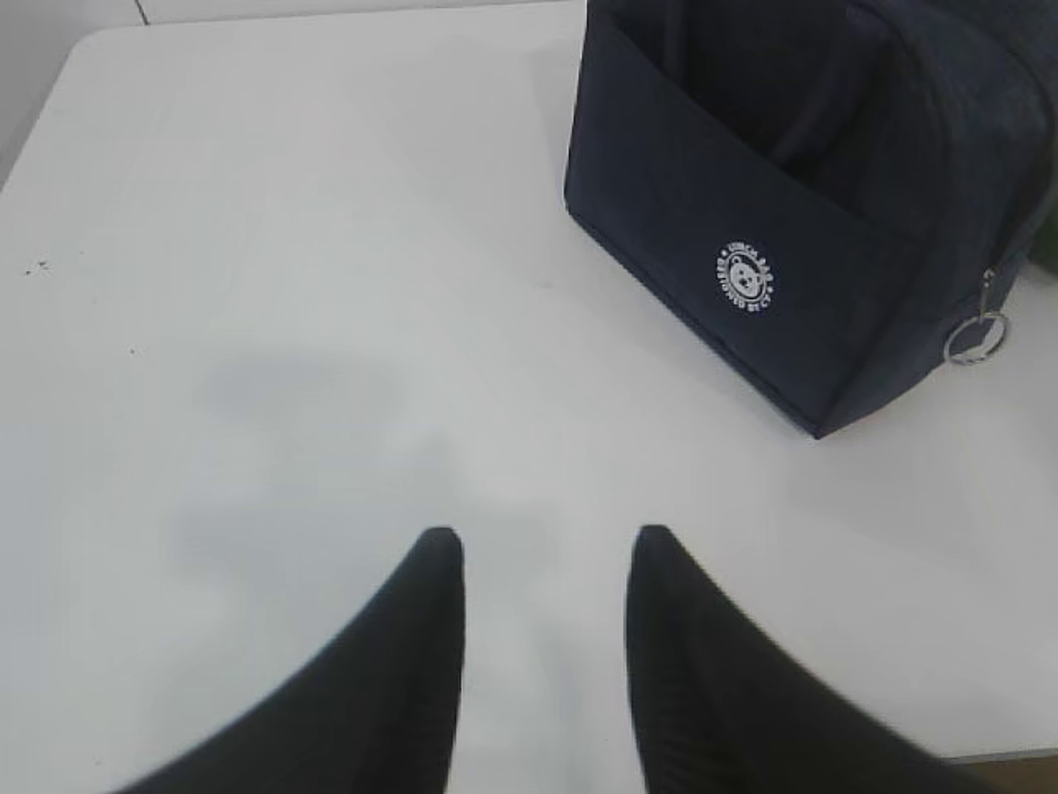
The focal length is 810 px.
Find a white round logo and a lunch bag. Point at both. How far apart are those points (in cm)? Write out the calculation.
White round logo: pixel (744, 272), depth ~ 29.7 cm
Lunch bag: pixel (820, 174), depth ~ 24.8 cm
Difference in the image plane ~ 2.5 cm
Depth difference = 29.7 - 24.8 = 4.9 cm
Total distance = sqrt(difference in the image plane**2 + depth difference**2) = sqrt(2.5**2 + 4.9**2) = 5.5 cm
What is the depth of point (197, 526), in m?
0.292
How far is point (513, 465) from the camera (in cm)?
31.1
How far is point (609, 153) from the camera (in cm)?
33.3
